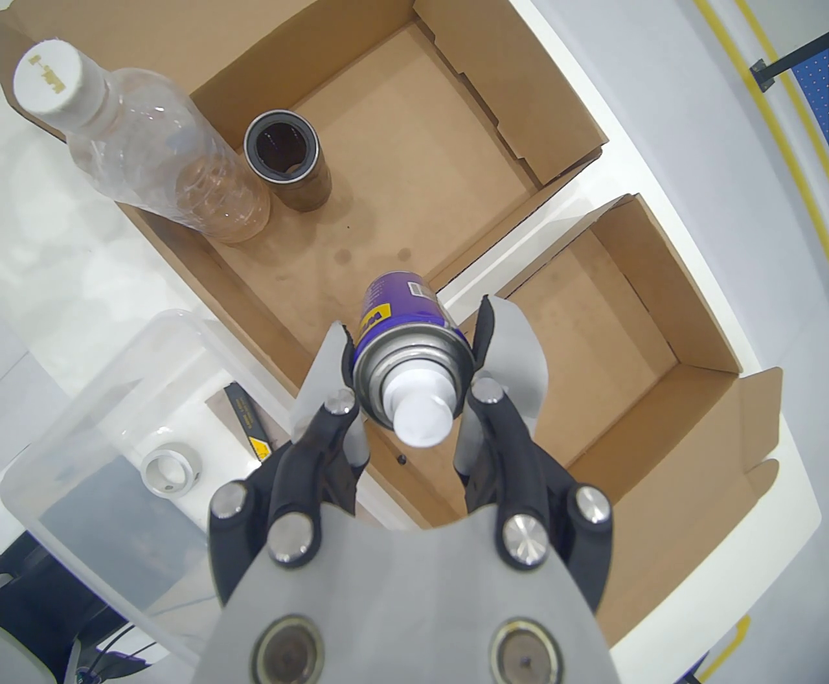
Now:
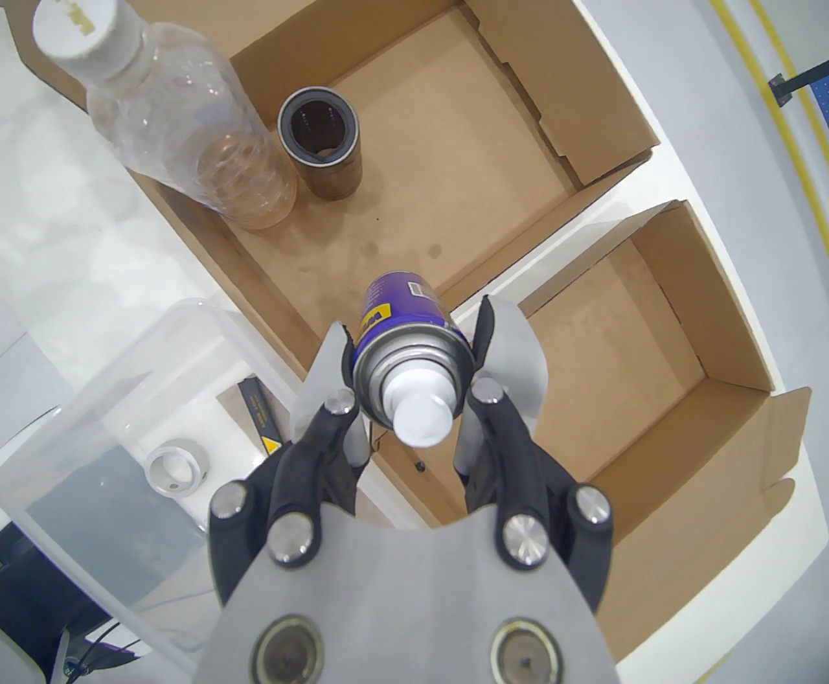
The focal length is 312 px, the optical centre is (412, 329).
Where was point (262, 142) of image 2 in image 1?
[229, 164]
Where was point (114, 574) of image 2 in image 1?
[114, 570]
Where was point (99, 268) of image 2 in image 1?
[91, 286]
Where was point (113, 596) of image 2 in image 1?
[113, 590]
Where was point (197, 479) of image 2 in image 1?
[190, 480]
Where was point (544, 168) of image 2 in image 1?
[505, 170]
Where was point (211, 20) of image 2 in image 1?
[180, 52]
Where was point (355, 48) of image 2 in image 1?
[318, 68]
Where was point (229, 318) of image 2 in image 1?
[207, 327]
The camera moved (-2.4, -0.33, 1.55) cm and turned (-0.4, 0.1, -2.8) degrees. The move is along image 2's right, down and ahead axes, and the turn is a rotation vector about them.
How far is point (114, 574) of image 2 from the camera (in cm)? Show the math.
Same point in image 1: (114, 570)
Lens distortion: too large to triangulate
Estimated depth ≈ 18.9 cm
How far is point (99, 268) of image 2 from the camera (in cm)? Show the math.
Same point in image 1: (91, 286)
Lens distortion: too large to triangulate
Estimated depth ≈ 24.4 cm
